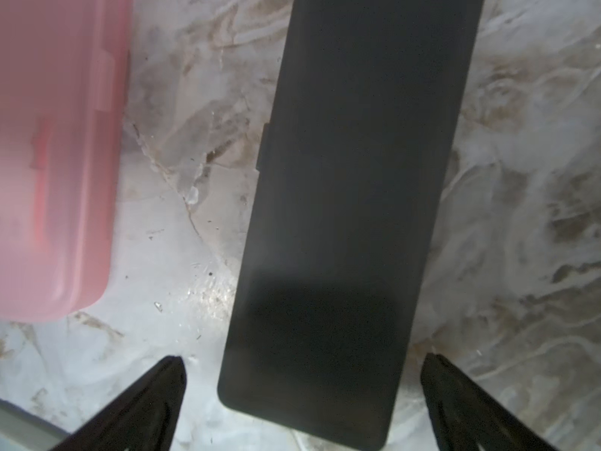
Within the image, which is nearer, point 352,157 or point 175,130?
point 352,157

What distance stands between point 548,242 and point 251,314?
13.1 centimetres

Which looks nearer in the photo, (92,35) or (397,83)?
(397,83)

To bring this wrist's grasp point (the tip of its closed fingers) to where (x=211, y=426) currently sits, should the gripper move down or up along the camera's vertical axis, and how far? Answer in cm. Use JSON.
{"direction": "down", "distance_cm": 4.5}

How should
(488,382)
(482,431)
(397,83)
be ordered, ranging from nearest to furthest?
(482,431)
(397,83)
(488,382)

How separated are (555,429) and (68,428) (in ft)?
0.793

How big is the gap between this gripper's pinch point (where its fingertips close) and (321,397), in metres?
0.012

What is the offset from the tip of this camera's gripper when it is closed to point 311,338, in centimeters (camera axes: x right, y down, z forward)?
(0.2, -1.1, 0.1)

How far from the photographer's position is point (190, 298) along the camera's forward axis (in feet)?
0.427

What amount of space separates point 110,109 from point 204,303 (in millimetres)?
99

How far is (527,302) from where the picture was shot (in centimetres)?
11.0

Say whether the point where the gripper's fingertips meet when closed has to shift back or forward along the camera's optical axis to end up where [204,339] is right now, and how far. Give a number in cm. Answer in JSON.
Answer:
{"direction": "forward", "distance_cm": 3.4}

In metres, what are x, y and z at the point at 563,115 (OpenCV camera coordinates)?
(0.114, -0.045, 0.107)

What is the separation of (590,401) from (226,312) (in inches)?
6.57

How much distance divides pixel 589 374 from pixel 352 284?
0.114m

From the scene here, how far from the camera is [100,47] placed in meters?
0.116

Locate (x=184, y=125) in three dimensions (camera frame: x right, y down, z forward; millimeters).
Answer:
(-59, -47, 129)

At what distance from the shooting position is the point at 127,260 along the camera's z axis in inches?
5.28

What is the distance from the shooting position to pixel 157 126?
0.430 ft

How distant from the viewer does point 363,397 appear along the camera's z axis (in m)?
0.094

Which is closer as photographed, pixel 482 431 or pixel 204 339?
pixel 482 431

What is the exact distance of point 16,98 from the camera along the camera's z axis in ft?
0.393

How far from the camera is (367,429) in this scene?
0.094 meters

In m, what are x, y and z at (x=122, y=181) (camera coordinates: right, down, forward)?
(-0.093, -0.021, 0.134)

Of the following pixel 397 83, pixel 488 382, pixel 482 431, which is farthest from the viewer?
pixel 488 382

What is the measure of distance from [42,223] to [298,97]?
0.128 meters

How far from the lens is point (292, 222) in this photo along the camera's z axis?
0.097 metres
